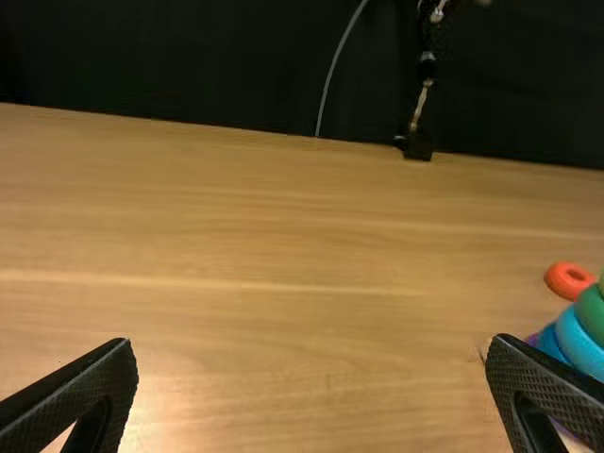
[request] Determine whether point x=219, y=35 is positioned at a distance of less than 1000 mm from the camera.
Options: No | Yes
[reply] Yes
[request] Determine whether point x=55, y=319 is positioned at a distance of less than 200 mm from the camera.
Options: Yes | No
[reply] No
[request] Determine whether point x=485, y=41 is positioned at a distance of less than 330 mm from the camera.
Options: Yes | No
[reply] No
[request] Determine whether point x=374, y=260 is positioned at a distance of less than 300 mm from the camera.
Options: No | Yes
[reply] No
